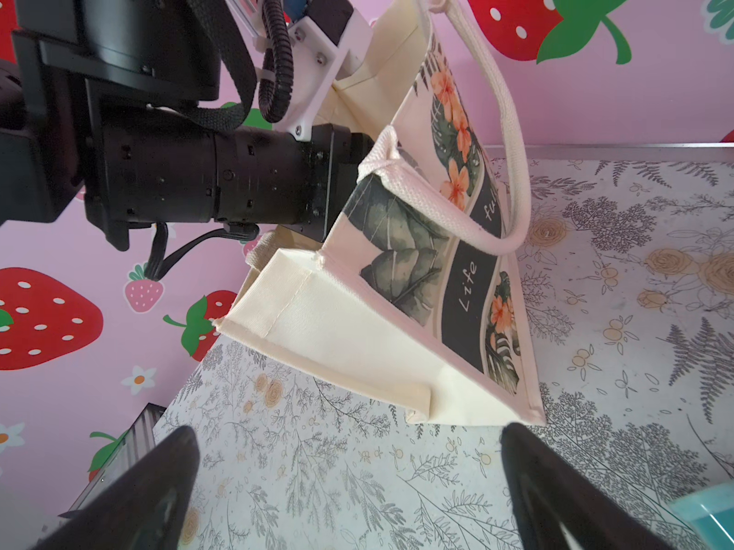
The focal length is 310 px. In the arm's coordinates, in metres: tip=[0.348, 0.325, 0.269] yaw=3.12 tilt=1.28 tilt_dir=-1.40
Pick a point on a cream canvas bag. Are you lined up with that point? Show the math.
Cream canvas bag: pixel (391, 312)
Where the gripper would land if it went straight down: (516, 532)
Error right in the picture: about 0.001 m
Error up in the picture: about 0.071 m
Picture right, in the arm's axes = (cos(yaw), sin(yaw)) = (cos(3.12), sin(3.12)) = (-1.000, 0.022)
Picture up, in the arm's axes = (-sin(yaw), cos(yaw)) = (-0.022, -1.000)
Move = error right * picture right + error up * picture up = 0.001 * (-1.000, 0.022) + 0.071 * (-0.022, -1.000) = (-0.003, -0.071) m
Target = tip + move = (0.348, 0.325) + (-0.003, -0.071) = (0.345, 0.254) m
Distance to move = sqrt((-0.003)^2 + (-0.071)^2) = 0.071 m
Lined up (within 0.02 m)? 0.071 >= 0.02, so no
